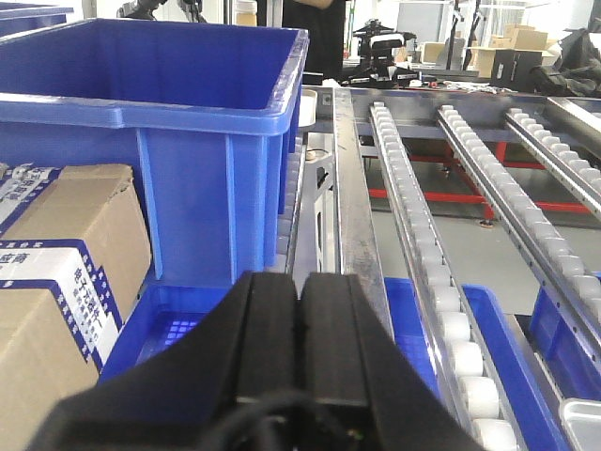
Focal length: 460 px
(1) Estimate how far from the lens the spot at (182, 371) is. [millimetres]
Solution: 74
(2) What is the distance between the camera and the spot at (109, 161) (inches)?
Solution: 14
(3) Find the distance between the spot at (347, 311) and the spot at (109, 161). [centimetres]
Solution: 31
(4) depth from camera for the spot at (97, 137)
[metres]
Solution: 0.35
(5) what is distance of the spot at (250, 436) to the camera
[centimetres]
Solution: 7
